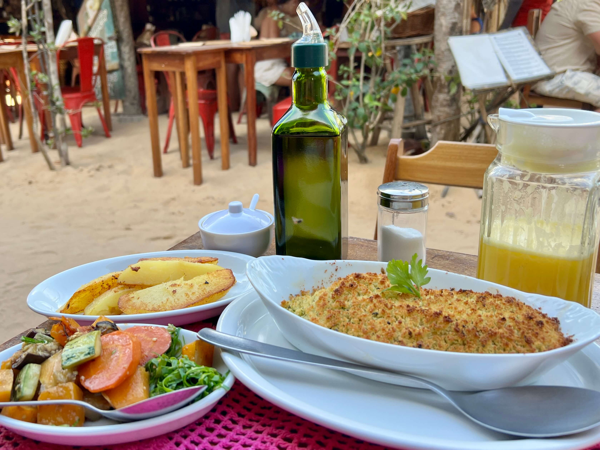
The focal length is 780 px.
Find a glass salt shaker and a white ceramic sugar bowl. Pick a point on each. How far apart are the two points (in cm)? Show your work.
Glass salt shaker: at (402, 220), depth ≈ 83.5 cm
White ceramic sugar bowl: at (237, 229), depth ≈ 89.4 cm
Difference in the image plane ≈ 18.1 cm
Depth difference = 89.4 − 83.5 = 5.9 cm
Total distance = √(difference in the image plane² + depth difference²) = √(18.1² + 5.9²) = 19.0 cm
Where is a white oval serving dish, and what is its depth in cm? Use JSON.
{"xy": [93, 270], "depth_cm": 86.1}
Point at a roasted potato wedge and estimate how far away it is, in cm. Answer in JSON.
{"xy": [179, 294], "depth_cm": 75.2}
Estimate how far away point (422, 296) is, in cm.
69.3
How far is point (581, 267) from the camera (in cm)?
73.6
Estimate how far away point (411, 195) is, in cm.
79.2
